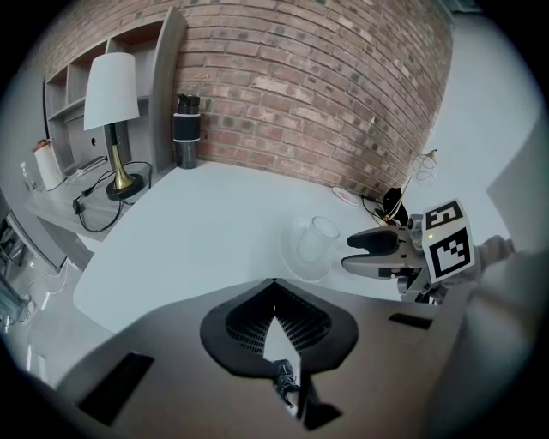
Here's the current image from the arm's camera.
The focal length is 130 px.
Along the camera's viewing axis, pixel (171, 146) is 41.6 centimeters out.
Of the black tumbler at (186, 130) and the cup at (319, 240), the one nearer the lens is the cup.
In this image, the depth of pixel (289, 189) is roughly 48.0 centimeters.
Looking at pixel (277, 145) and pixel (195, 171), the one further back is pixel (277, 145).
